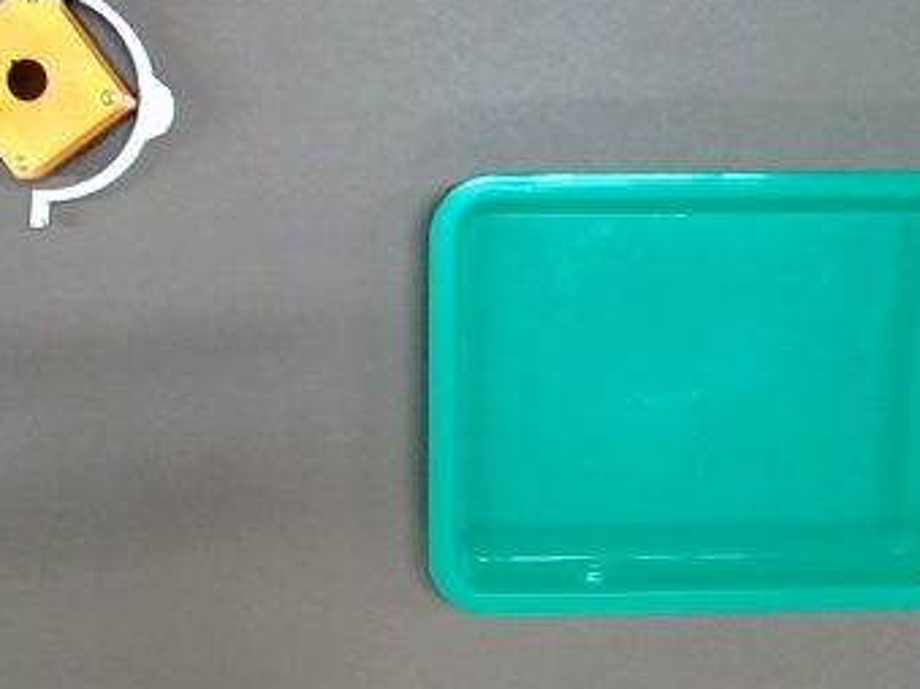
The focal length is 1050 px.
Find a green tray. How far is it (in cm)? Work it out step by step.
Position in the image: (715, 383)
Endpoints: (717, 174), (717, 608)
Apparent size = 608 − 174 = 434 px
Actual size ≈ 26.1 cm
Distance from the camera = focal length × actual size ÷ apparent size = 1050 × 26.1 ÷ 434 = 63.1 cm
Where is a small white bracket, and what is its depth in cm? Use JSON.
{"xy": [156, 117], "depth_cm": 59.6}
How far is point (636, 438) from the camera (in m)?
0.641
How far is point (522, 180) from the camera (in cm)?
59.4
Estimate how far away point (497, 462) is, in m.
0.644
